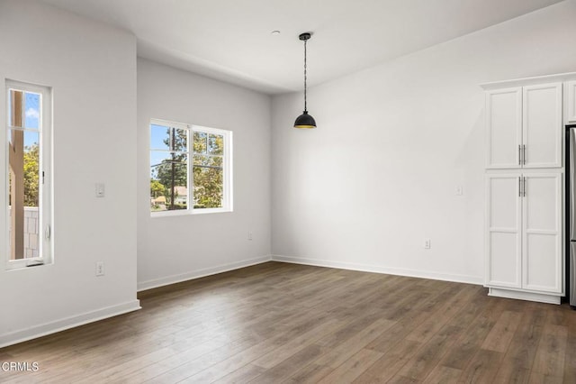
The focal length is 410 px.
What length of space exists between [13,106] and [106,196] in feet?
3.63

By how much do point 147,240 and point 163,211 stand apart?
489 millimetres

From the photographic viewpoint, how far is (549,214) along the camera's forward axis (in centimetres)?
437

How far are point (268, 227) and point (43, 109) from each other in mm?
4271

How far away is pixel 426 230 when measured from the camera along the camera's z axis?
569 centimetres

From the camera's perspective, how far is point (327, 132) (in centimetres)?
663

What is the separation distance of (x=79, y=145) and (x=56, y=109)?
370 mm

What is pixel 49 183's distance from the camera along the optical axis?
363 cm

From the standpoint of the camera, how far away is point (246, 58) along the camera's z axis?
17.4 feet

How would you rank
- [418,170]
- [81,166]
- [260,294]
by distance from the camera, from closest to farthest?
1. [81,166]
2. [260,294]
3. [418,170]

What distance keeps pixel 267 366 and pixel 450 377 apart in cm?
123

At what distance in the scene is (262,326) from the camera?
145 inches

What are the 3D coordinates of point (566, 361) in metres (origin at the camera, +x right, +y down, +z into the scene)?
(2.00, 1.22, 2.91)

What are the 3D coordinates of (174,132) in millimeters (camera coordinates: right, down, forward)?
(-1557, -806, 5555)

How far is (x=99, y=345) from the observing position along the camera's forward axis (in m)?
3.25

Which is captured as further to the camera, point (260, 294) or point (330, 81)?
point (330, 81)

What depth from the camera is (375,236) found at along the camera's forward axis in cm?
612

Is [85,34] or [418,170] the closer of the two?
[85,34]

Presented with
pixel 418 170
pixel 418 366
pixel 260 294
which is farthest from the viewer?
pixel 418 170

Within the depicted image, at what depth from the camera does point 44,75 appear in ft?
11.7

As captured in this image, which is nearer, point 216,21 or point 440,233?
point 216,21

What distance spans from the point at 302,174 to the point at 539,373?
15.3 ft

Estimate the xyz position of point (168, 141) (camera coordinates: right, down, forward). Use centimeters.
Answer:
(-161, -67, 548)
